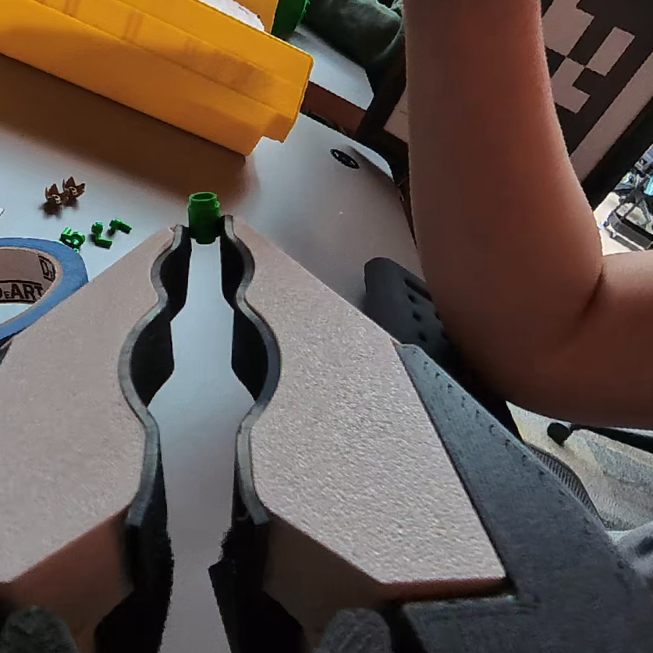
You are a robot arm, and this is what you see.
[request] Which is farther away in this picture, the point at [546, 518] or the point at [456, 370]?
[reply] point at [456, 370]
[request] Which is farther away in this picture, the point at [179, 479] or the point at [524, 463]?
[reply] point at [179, 479]
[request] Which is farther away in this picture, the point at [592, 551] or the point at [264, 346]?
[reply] point at [264, 346]
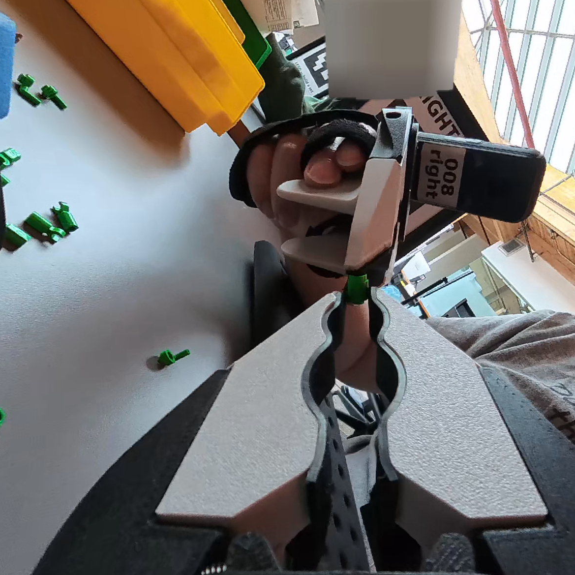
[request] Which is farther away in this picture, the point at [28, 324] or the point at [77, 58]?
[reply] point at [77, 58]
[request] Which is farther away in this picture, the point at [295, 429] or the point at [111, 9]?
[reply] point at [111, 9]
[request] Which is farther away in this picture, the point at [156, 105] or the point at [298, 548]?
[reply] point at [156, 105]
